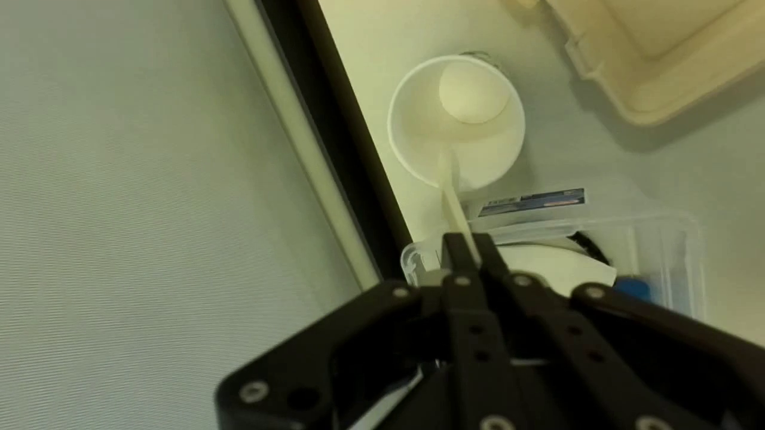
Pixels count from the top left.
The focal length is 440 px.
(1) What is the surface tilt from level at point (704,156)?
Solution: Approx. 0°.
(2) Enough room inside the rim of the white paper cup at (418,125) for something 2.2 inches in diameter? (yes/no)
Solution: Yes.
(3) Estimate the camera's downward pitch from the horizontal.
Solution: Approx. 55°.
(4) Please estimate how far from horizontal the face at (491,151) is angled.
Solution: Approx. 86°.
